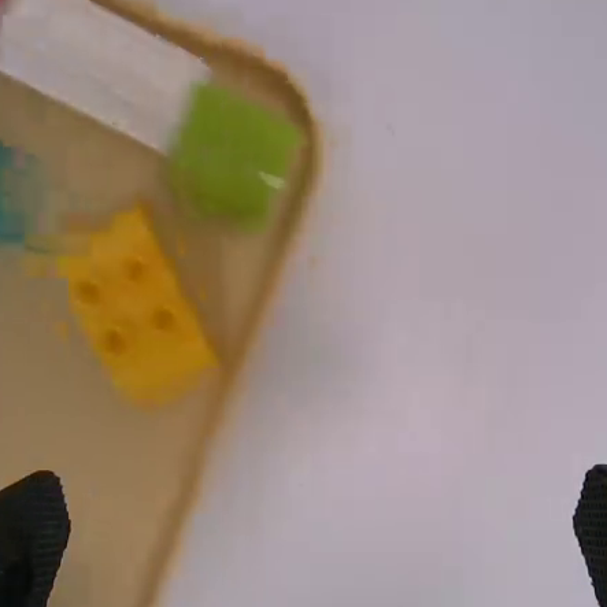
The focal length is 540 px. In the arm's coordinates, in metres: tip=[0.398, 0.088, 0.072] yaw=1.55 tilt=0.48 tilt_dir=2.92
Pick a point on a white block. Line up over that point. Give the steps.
White block: at (84, 55)
Spot straight below the gripper: (294, 403)
Gap right in the picture ≈ -0.066 m
Gap up in the picture ≈ 0.114 m
Picture right, in the arm's axes = (cos(yaw), sin(yaw)) = (cos(1.55), sin(1.55)) = (0.021, 1.000)
Picture up, in the arm's axes = (-sin(yaw), cos(yaw)) = (-1.000, 0.021)
Move = gap right × picture right + gap up × picture up = -0.066 × (0.021, 1.000) + 0.114 × (-1.000, 0.021) = (-0.115, -0.064) m
New position = tip + move = (0.398, 0.088) + (-0.115, -0.064) = (0.283, 0.024) m
Distance to move = √((-0.115)² + (-0.064)²) = 0.132 m
Already lined up (within 0.02 m)? 0.132 ≥ 0.02, so no
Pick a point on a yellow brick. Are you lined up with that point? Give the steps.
Yellow brick: at (141, 306)
Spot straight below the gripper: (294, 403)
Gap right in the picture ≈ -0.048 m
Gap up in the picture ≈ 0.035 m
Picture right, in the arm's axes = (cos(yaw), sin(yaw)) = (cos(1.55), sin(1.55)) = (0.021, 1.000)
Picture up, in the arm's axes = (-sin(yaw), cos(yaw)) = (-1.000, 0.021)
Move = gap right × picture right + gap up × picture up = -0.048 × (0.021, 1.000) + 0.035 × (-1.000, 0.021) = (-0.036, -0.047) m
New position = tip + move = (0.398, 0.088) + (-0.036, -0.047) = (0.362, 0.041) m
Distance to move = √((-0.036)² + (-0.047)²) = 0.059 m
Lined up (within 0.02 m)? 0.059 ≥ 0.02, so no
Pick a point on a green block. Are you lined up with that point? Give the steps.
Green block: at (232, 155)
Spot straight below the gripper: (294, 403)
Gap right in the picture ≈ -0.020 m
Gap up in the picture ≈ 0.080 m
Picture right, in the arm's axes = (cos(yaw), sin(yaw)) = (cos(1.55), sin(1.55)) = (0.021, 1.000)
Picture up, in the arm's axes = (-sin(yaw), cos(yaw)) = (-1.000, 0.021)
Move = gap right × picture right + gap up × picture up = -0.020 × (0.021, 1.000) + 0.080 × (-1.000, 0.021) = (-0.080, -0.018) m
New position = tip + move = (0.398, 0.088) + (-0.080, -0.018) = (0.318, 0.070) m
Distance to move = √((-0.080)² + (-0.018)²) = 0.082 m
Lined up (within 0.02 m)? 0.082 ≥ 0.02, so no
